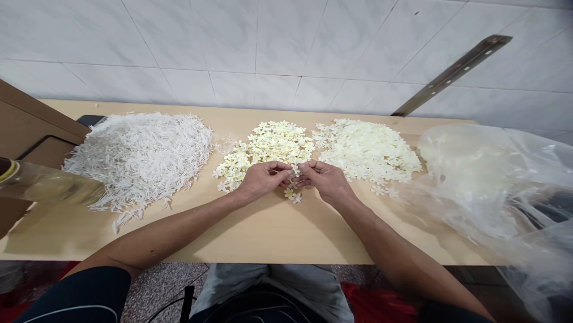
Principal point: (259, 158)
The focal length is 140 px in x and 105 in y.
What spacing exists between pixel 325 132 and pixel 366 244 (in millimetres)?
410

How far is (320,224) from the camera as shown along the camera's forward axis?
12.50 inches

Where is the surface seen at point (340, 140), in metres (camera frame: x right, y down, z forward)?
(0.260, -0.077, 0.456)

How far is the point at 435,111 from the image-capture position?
61.2cm

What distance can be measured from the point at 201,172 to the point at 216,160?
5.9 cm

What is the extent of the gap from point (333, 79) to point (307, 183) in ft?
1.526

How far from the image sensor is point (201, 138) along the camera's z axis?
17.17 inches

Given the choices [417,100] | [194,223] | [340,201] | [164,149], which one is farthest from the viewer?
[417,100]

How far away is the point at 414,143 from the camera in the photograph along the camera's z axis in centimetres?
51.1

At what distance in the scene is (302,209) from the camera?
1.097 feet

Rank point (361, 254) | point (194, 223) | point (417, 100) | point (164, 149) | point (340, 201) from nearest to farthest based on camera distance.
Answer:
point (194, 223) → point (340, 201) → point (361, 254) → point (164, 149) → point (417, 100)

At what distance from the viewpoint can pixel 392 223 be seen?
33.9 centimetres

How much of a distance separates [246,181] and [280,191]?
122mm

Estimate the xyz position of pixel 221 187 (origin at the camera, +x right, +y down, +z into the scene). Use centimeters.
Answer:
(-9.7, 9.4, 35.7)

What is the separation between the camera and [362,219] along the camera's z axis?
254 mm

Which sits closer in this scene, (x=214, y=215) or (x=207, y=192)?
(x=214, y=215)

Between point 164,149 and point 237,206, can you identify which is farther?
point 164,149

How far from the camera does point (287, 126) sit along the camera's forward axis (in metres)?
0.495

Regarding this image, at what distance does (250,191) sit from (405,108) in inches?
30.41

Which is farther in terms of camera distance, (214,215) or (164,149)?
(164,149)

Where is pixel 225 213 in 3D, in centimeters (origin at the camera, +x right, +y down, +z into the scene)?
(-6.4, 13.1, 25.9)

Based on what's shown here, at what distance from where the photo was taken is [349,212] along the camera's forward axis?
0.867ft

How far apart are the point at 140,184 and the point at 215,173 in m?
0.167
